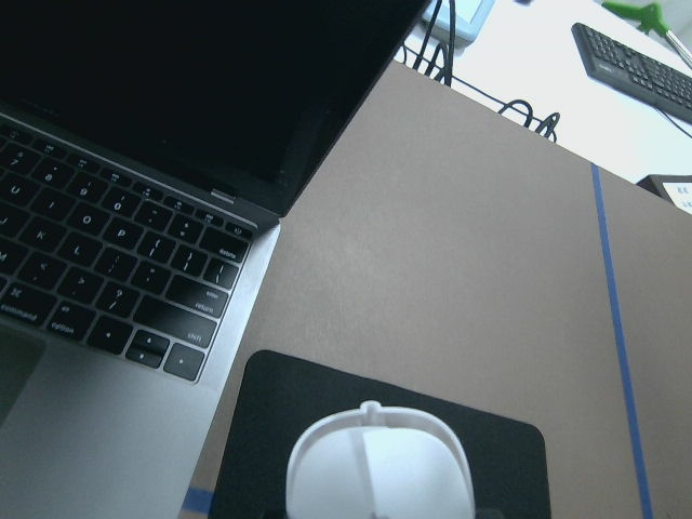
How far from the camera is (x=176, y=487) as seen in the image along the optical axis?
0.239m

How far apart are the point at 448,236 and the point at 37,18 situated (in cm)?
29.1

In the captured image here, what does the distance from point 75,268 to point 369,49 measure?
18.5cm

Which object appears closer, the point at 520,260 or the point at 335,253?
the point at 335,253

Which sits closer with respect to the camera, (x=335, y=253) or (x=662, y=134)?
(x=335, y=253)

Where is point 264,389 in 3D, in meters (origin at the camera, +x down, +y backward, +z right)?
(0.072, -0.281, -0.046)

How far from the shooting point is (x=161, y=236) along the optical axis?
29.0 centimetres

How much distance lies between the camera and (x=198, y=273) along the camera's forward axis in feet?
0.949

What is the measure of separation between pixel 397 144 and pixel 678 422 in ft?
1.054

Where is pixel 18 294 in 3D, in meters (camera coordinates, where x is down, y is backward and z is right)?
(0.016, -0.246, -0.161)

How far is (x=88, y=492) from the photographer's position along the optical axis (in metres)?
0.224

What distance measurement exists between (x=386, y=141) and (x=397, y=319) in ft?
0.512

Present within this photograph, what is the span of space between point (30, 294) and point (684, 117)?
96.7 centimetres

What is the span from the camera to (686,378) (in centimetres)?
43.2

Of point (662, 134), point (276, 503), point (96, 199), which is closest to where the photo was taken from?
point (276, 503)

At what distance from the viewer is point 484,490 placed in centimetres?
30.8

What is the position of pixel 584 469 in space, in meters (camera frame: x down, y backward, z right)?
(0.144, -0.346, 0.165)

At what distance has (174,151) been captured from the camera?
31.0 cm

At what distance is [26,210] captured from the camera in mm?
266

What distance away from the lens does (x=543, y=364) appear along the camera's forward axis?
1.225 feet

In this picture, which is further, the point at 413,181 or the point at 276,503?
the point at 413,181

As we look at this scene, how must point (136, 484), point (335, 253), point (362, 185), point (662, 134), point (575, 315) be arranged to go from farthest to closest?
point (662, 134), point (575, 315), point (362, 185), point (335, 253), point (136, 484)

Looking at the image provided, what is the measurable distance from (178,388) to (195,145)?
14.0 cm
